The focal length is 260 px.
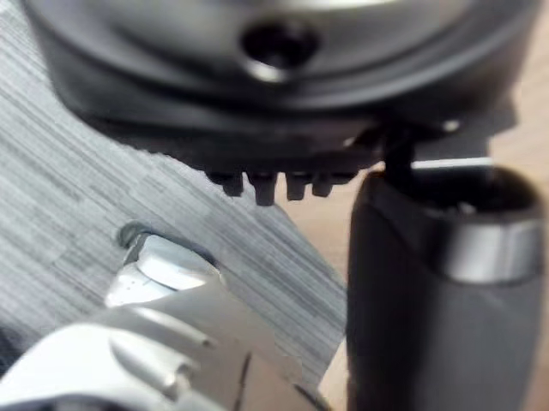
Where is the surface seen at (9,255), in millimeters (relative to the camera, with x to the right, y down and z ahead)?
(-487, 60, 439)

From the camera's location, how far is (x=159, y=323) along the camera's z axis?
14.0 cm

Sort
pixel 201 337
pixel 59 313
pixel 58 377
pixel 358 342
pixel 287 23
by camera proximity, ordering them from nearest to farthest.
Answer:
pixel 287 23, pixel 358 342, pixel 58 377, pixel 201 337, pixel 59 313

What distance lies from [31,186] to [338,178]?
0.622 metres

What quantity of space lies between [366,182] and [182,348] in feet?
0.407

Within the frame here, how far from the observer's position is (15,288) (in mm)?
435

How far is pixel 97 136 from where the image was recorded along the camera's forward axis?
51.2 cm

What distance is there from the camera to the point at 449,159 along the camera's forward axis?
0.051m

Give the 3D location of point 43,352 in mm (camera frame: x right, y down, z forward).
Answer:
(-118, 64, 121)

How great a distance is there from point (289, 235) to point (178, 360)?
1.589 feet

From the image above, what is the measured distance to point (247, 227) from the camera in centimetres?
57.3

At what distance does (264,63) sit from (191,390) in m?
0.125

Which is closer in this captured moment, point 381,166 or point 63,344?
point 381,166

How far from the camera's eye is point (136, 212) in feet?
1.684

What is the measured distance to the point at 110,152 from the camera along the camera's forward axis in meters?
0.515

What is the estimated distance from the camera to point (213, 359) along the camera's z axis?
13.4 centimetres

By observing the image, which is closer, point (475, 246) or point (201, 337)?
point (475, 246)

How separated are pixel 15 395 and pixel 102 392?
4.0 centimetres

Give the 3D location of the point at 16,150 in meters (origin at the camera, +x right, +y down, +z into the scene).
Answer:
(-0.505, -0.134, 0.466)

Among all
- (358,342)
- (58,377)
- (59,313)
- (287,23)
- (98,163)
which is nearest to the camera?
(287,23)

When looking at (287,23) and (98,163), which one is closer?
(287,23)

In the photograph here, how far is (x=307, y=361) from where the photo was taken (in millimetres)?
572

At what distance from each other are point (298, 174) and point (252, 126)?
30 millimetres
